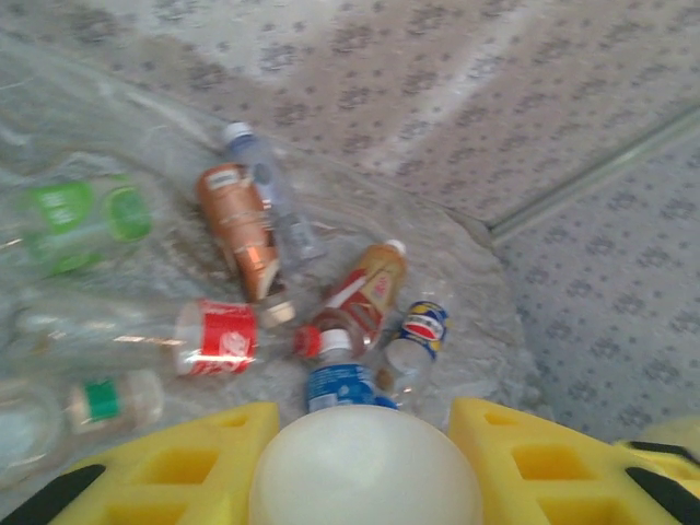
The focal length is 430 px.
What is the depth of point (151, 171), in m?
0.43
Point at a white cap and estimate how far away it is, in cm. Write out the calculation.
Pixel: (234, 130)
Endpoints: (222, 137), (248, 125)
Span in the image = √((248 - 222)² + (137 - 125)²) = 29 px
Real span ≈ 3.2 cm
Depth = focal length × real span / span in the image = 430 × 3.2 / 29 = 47.4 cm
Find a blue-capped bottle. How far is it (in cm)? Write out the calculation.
Pixel: (407, 360)
Endpoints: (395, 334), (440, 351)
Span in the image = √((440 - 395)² + (351 - 334)²) = 48 px
Real span ≈ 5.7 cm
Depth = focal length × real span / span in the image = 430 × 5.7 / 48 = 51.1 cm
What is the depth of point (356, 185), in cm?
65.3
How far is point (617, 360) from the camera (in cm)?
72.8
